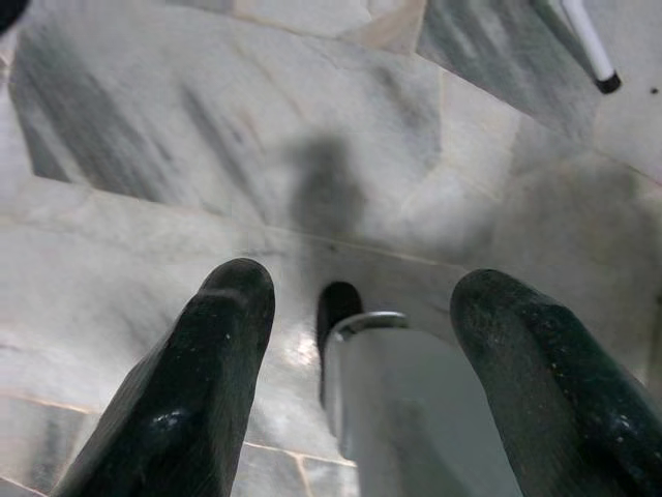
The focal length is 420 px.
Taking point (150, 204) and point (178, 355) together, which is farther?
point (150, 204)

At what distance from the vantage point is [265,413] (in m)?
0.620

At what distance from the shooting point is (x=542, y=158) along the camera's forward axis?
0.673 metres

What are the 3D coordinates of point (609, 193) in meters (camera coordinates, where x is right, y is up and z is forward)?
(0.440, 0.084, 0.679)

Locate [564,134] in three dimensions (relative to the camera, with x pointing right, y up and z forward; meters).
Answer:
(0.365, 0.179, 0.678)

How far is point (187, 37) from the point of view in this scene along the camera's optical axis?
2.136 feet

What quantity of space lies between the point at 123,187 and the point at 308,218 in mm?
282

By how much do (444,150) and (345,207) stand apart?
179mm

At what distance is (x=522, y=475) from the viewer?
0.239 ft

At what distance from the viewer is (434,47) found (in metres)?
0.671

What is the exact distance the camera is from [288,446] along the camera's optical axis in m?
0.617

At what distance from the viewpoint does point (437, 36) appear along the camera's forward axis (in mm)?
673

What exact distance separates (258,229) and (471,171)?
0.342 meters

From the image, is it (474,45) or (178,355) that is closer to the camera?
(178,355)

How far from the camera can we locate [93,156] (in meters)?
0.633

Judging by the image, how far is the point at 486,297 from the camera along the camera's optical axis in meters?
0.087

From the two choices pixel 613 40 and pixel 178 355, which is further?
pixel 613 40

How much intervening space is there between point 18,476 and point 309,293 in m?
0.493

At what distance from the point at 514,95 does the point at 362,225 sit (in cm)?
32.3

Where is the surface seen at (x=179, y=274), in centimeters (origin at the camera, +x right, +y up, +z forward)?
(-23.3, -4.3, 62.6)

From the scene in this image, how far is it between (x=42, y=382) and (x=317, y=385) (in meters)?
0.399
